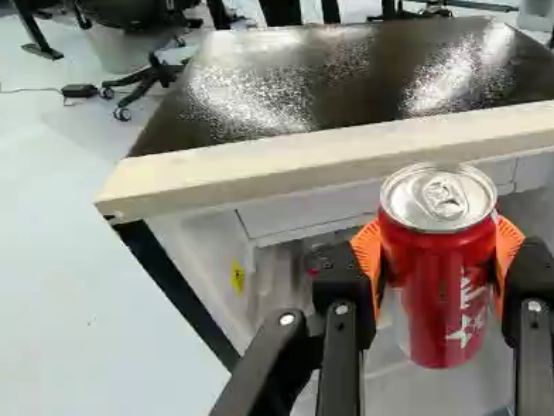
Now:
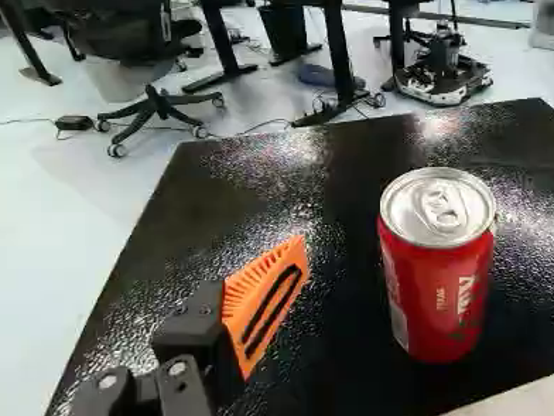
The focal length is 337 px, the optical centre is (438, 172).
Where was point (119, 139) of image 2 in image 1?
[124, 103]
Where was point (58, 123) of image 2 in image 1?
[64, 91]
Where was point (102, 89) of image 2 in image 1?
[104, 61]
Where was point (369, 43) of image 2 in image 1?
[362, 21]
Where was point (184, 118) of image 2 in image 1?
hidden
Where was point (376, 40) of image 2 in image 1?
[369, 19]
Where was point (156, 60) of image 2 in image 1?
[159, 28]
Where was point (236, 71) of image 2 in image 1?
hidden
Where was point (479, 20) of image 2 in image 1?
[470, 3]
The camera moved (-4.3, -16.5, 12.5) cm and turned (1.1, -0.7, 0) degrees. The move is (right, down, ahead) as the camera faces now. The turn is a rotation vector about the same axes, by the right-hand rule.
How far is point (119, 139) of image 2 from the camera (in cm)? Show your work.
Same point in image 1: (124, 103)
Lens distortion: too large to triangulate
Depth by eye ≈ 169.7 cm
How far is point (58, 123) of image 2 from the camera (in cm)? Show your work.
Same point in image 1: (64, 91)
Lens distortion: too large to triangulate
Depth by eye ≈ 187.8 cm
